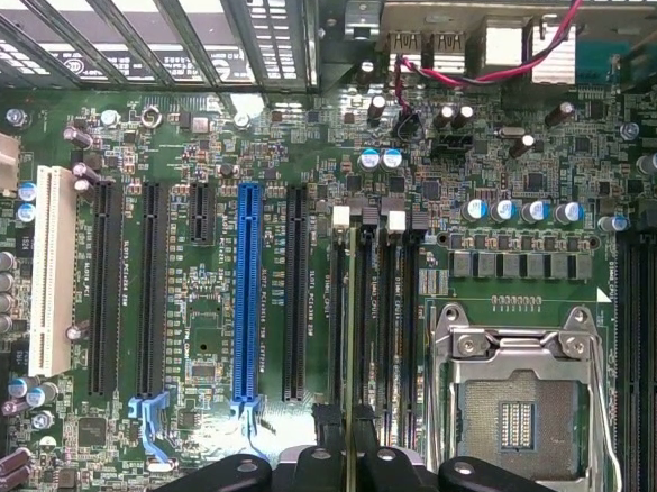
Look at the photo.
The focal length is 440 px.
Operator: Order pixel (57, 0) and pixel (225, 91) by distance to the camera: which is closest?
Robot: pixel (57, 0)
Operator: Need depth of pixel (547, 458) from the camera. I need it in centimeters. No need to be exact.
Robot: about 19 cm
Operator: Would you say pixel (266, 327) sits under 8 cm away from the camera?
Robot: no
